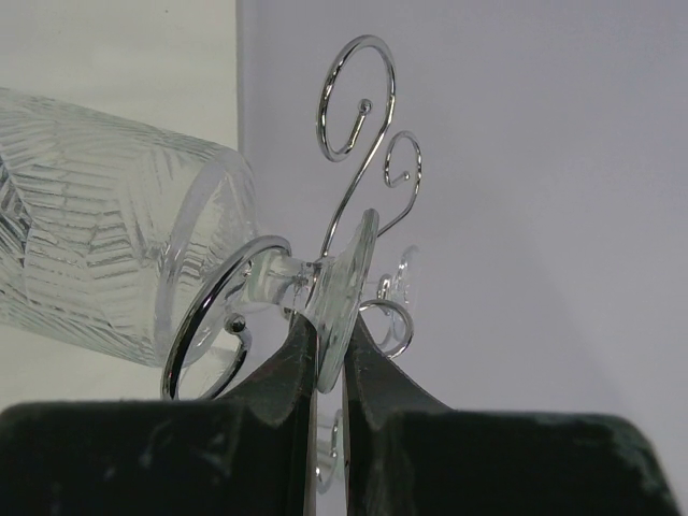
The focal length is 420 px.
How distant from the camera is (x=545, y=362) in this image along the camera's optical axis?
0.597 m

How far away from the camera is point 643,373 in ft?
1.794

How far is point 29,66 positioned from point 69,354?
0.932ft

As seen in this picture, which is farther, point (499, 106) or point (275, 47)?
point (275, 47)

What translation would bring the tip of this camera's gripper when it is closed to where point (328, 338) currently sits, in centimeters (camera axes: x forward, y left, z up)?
(-3.6, 0.0, 0.0)

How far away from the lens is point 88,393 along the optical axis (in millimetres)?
486

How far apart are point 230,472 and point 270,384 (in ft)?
0.178

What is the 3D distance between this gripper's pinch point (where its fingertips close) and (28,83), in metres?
0.371

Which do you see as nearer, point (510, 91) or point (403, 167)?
point (510, 91)

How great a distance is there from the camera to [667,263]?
0.492 metres

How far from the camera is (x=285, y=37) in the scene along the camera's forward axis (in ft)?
1.889

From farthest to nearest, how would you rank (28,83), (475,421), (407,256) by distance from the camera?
1. (407,256)
2. (28,83)
3. (475,421)

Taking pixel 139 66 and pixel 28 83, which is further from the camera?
pixel 139 66

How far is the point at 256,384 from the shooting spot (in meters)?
0.083

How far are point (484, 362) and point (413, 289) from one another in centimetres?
15.4

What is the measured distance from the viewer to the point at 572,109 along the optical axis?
18.80 inches

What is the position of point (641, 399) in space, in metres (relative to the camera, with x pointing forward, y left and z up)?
(0.560, -0.400, -0.186)

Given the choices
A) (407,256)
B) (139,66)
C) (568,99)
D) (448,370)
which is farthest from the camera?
(448,370)

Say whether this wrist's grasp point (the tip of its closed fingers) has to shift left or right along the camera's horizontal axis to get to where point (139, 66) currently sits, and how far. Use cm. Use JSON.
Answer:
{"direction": "left", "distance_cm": 21.3}

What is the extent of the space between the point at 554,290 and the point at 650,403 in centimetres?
20.0

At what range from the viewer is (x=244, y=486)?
1.29 inches

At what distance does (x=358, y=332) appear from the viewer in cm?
11.7

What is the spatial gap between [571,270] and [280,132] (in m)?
0.450

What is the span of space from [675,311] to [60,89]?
705 mm

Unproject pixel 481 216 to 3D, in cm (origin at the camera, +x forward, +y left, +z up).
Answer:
(56.1, -18.3, 6.0)

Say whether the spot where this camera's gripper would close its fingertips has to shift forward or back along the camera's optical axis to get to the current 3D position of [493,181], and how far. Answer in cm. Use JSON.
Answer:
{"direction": "forward", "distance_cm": 39.0}

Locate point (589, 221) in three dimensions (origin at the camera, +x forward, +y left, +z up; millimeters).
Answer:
(511, -300, 48)
